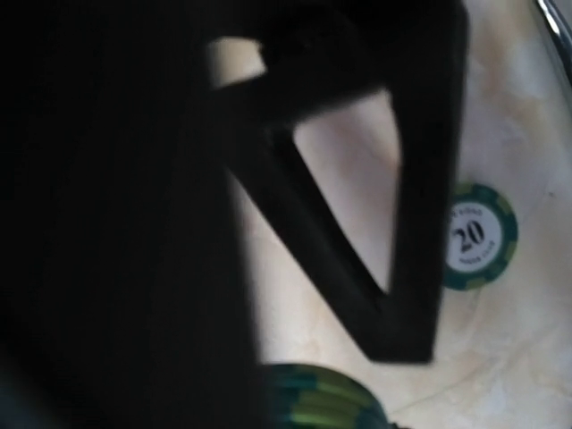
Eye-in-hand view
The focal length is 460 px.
Question: From where this photo was taken, how far away is the spot at pixel column 376, row 372?
Answer: approximately 17.9 centimeters

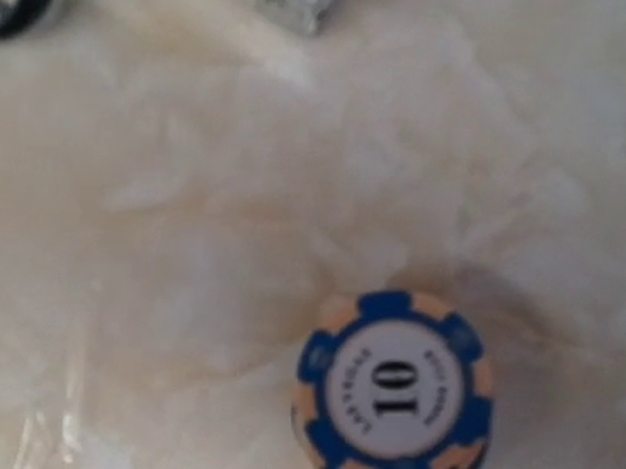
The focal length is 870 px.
Question: From where this photo was taken, how far away is the spot at pixel column 497, row 187?
Answer: approximately 20.4 centimeters

